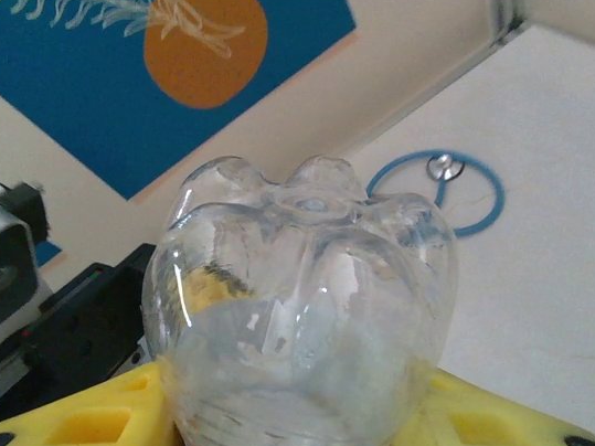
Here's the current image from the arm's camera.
- Quick check: how far is the point at 394,10 from the point at 24,151, in cm? Number only.
= 52.9
- Depth reading at the point at 562,227, in cm? Number only.
= 47.6
- Please tell me the depth of the point at 394,10 as seen from the camera. Give it in cm. Number only.
= 62.3
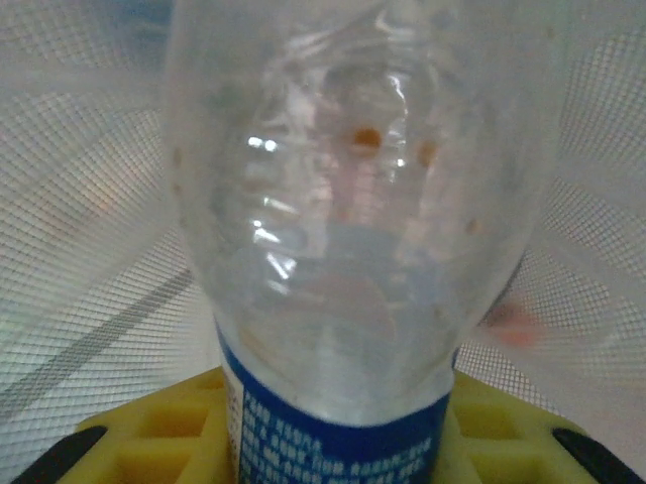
- Quick check: how far is the point at 469,409 from the point at 543,424, in cm? Number only.
= 1.2
- Depth reading at the point at 488,399, in cm? Number only.
= 7.3
- Please tell me the depth of the point at 543,424 as seen from the camera. Give it in cm. Number only.
= 6.6
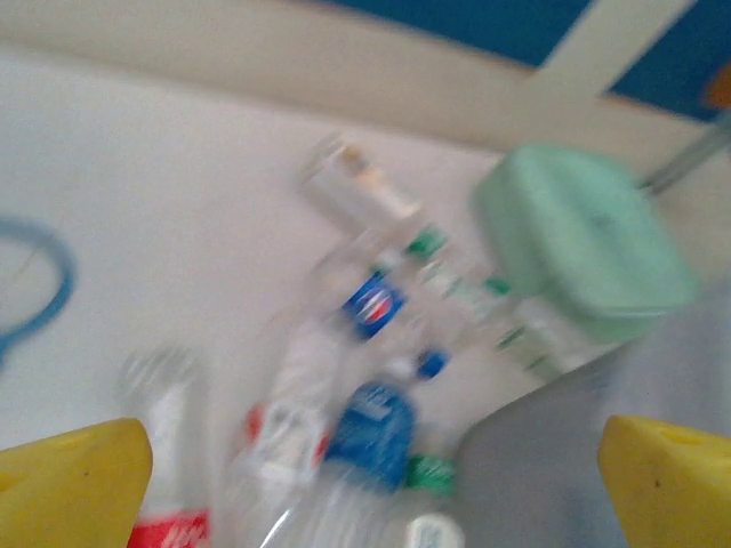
- Quick check: how far is the point at 659,363 from the point at 274,128, in cm? Number only.
= 47.8
- Depth reading at the point at 484,70, in cm? Number only.
= 61.1
- Please tell me the depth of the point at 276,436 as seen from the camera. Give it in cm. Number only.
= 31.6
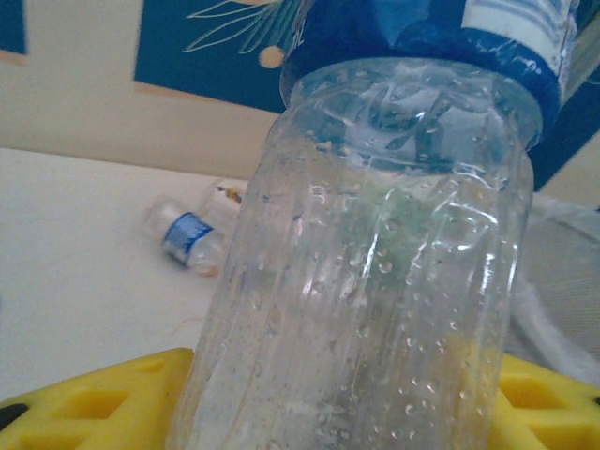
- Quick check: how far is the point at 7,256 from the point at 31,361, in cm? Number only.
= 13.2
- Depth reading at the point at 85,190, in cm? Number only.
= 51.1
- Please tell me the depth of the point at 70,297 as seen from the camera. Give it in cm. Number only.
= 39.1
